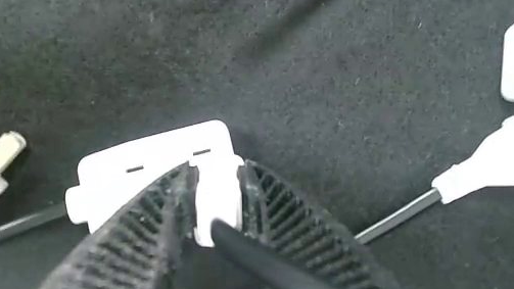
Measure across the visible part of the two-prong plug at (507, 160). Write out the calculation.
Real size ≈ 2.1 cm
Opposite edges: (500, 128), (513, 186)
Apparent size = √((513 - 500)² + (186 - 128)²) = 59 px
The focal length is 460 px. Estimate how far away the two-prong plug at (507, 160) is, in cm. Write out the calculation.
Distance = focal length · real size / apparent size = 460 · 2.1 / 59 = 16.4 cm
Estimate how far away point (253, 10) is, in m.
0.17
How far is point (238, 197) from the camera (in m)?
0.12
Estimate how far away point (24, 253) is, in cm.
15.6
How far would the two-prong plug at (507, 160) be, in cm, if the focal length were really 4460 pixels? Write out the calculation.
Distance = focal length · real size / apparent size = 4460 · 2.1 / 59 = 158.7 cm
